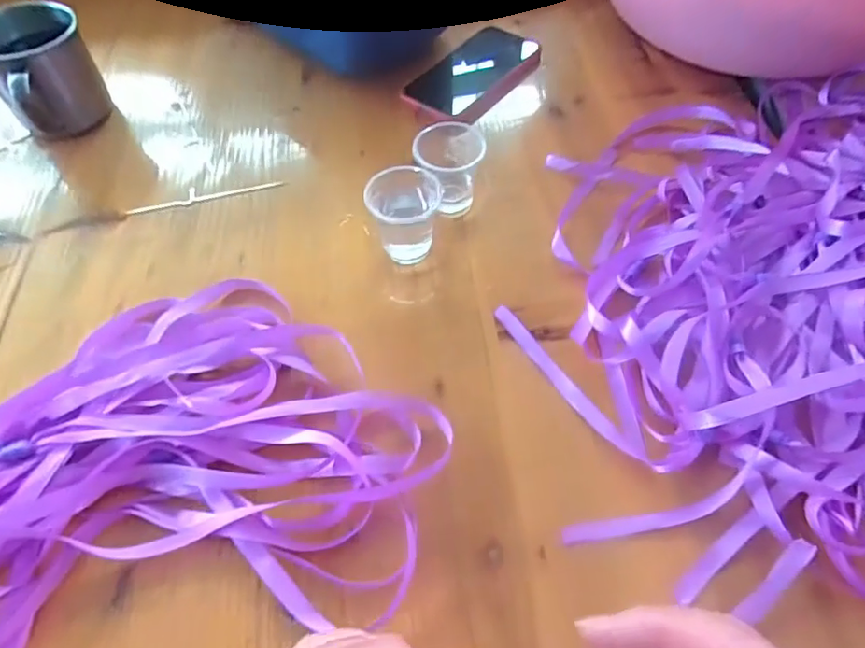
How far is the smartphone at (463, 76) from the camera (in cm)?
50.8
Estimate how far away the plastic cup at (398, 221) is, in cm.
38.1
